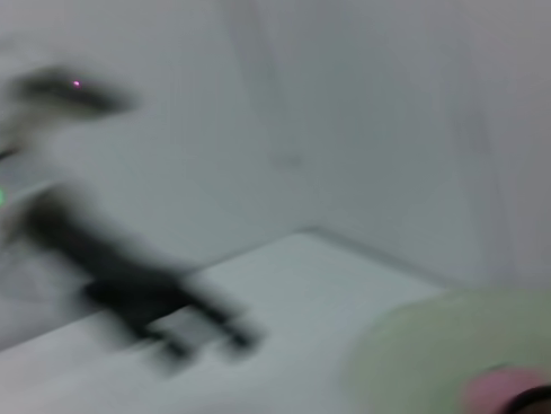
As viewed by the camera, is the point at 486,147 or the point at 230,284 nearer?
the point at 486,147

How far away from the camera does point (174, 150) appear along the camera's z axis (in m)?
0.90

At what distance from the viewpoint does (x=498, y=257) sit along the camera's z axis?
2.283ft

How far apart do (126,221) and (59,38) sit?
0.24 meters

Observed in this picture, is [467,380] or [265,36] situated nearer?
[467,380]

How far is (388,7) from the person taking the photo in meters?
0.69

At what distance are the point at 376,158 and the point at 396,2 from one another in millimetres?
212

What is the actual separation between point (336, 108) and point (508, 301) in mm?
373

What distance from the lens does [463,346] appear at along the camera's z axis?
0.57 m

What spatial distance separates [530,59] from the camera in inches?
21.61

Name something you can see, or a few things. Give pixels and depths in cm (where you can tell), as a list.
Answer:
- fruit plate (414, 351): 56.3 cm
- peach (495, 393)

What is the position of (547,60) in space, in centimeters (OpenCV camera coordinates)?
(21.5, -11.6, 53.3)

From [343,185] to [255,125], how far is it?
0.15 meters

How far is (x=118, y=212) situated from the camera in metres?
0.89

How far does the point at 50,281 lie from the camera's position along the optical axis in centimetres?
88.4

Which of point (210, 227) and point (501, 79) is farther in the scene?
point (210, 227)

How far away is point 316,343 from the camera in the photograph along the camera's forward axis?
0.69 meters

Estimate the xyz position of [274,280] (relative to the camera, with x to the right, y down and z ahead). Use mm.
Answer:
(-1, 93, 862)
